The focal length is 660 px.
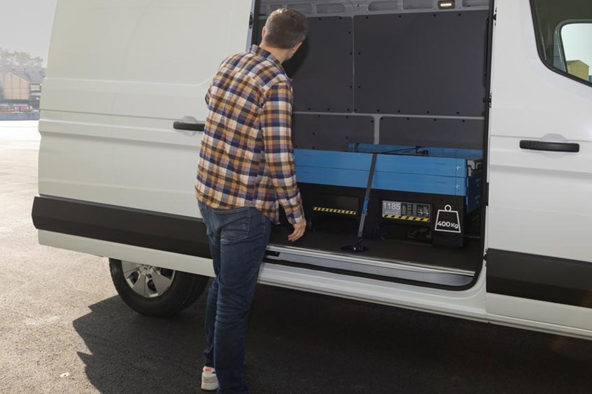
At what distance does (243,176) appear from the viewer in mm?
2801

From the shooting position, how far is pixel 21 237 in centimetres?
714

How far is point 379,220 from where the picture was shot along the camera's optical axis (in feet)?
14.4

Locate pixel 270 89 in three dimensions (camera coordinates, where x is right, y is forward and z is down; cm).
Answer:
(-10, 277, -46)

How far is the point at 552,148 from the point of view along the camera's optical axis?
2769 millimetres

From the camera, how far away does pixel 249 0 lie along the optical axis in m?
3.66

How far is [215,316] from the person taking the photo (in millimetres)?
3202

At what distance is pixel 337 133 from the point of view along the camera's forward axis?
260 inches

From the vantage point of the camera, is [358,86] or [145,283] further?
[358,86]

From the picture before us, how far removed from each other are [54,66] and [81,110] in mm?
410

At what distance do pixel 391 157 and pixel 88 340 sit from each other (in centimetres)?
209

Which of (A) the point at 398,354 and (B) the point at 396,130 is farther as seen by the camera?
(B) the point at 396,130

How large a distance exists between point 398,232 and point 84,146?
7.03 feet

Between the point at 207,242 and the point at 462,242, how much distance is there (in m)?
1.55

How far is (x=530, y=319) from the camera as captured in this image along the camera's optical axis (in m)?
2.99

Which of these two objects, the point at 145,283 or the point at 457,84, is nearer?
the point at 145,283

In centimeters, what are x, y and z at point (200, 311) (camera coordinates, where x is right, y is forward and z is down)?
(-61, 460, 73)

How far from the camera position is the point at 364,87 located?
6421 mm

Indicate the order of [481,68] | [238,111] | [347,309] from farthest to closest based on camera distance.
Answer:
1. [481,68]
2. [347,309]
3. [238,111]

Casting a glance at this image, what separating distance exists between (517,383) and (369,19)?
12.9 ft

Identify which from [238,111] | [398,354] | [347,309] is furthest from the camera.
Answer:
[347,309]

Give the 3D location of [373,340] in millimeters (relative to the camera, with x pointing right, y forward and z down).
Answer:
(474, 4030, 842)

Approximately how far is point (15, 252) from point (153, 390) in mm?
3540
